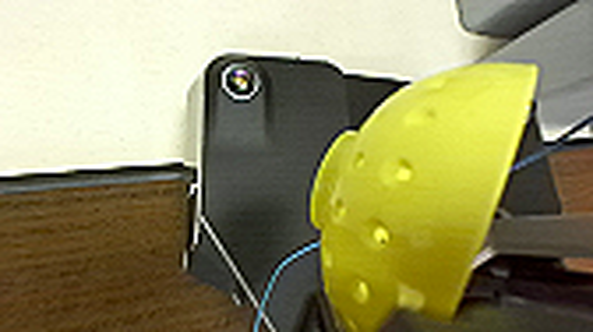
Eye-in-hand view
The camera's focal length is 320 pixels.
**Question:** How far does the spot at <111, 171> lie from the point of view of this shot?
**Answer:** Maybe 71.1 cm.

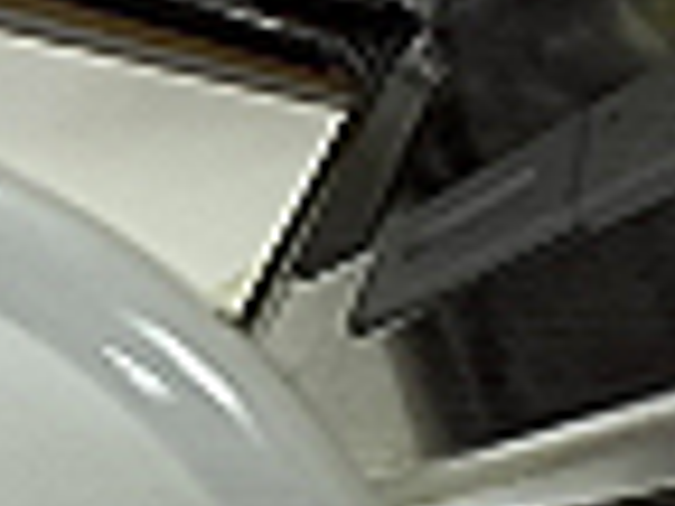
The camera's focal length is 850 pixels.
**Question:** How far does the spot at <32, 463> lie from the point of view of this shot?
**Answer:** Maybe 13.8 cm.

